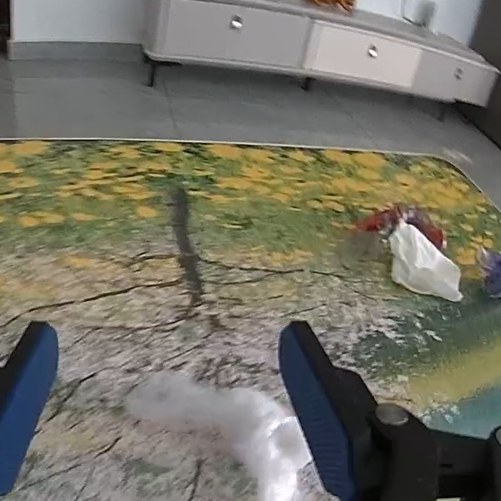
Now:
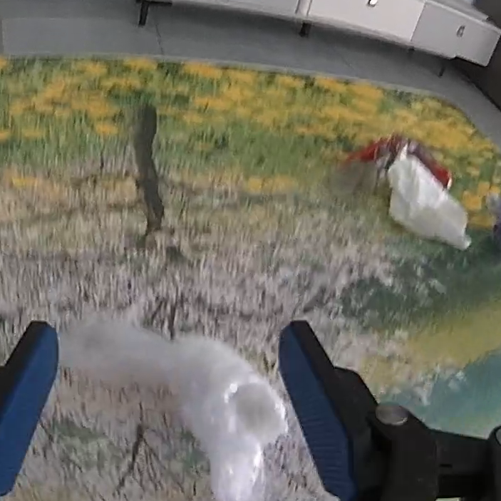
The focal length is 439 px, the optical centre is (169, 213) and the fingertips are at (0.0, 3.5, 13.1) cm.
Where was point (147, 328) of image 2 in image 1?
[198, 384]
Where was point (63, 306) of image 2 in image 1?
[130, 370]
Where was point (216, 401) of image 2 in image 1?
[259, 437]
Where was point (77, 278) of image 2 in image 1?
[138, 346]
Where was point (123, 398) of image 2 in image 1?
[183, 440]
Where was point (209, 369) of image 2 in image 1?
[251, 412]
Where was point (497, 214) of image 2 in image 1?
[486, 268]
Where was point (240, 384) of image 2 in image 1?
[278, 423]
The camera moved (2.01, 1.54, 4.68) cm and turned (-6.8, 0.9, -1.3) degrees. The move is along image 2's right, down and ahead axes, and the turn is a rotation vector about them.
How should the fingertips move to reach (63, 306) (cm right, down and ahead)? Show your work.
In image 1: (130, 370)
Lens distortion: small
Corrected for the turn = (130, 370) rotated by (6.8, -0.9, 1.3) degrees = (122, 313)
Shift in x = 122 - 63 = 59 px
Pixels from centre = 122 - 169 = -47 px
Depth = (focal length · move right - pixels from centre · move ahead) / shift = (439 · 2.01 - (-47) · 4.68) / 59 = (882.39 - (-219.96)) / 59 = 1102.35 / 59 = 18.7 cm
Right of the camera ≈ -4.7 cm
Down from the camera ≈ 4.1 cm
Offset = (right, down, depth) - fingertips = (-4.7, 4.1, 18.7) - (0.0, 3.5, 13.1) = (-4.7, 0.6, 5.6) cm
Would closing now pinch that exact spot? no
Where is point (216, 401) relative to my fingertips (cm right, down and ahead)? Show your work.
In image 1: (259, 437)
Lens distortion: too large to triangulate
Estimated depth ≈ 13.9 cm
Right of the camera ≈ 1.6 cm
Down from the camera ≈ 6.4 cm
Offset = (right, down, depth) - fingertips = (1.6, 6.4, 13.9) - (0.0, 3.5, 13.1) = (1.6, 2.9, 0.8) cm
Would closing now pinch that exact spot? no
